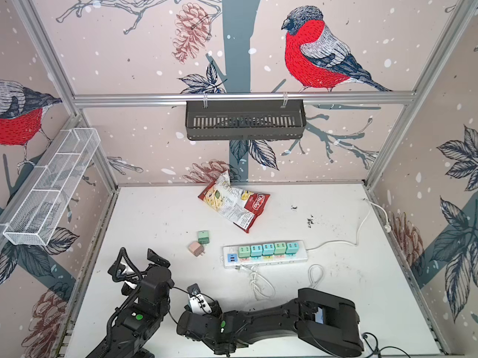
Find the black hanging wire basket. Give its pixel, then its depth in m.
(248, 119), 1.076 m
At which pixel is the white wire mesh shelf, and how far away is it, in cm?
(35, 217), 72.5 cm
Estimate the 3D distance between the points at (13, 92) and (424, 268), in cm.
137.9
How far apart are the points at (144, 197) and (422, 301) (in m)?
1.152
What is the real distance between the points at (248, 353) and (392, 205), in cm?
88.1
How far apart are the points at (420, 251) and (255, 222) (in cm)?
58.7
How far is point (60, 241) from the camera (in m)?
0.917
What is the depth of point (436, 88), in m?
0.896
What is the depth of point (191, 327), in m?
0.630
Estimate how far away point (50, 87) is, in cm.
87.1
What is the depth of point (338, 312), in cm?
51.2
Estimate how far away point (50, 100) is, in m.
0.874
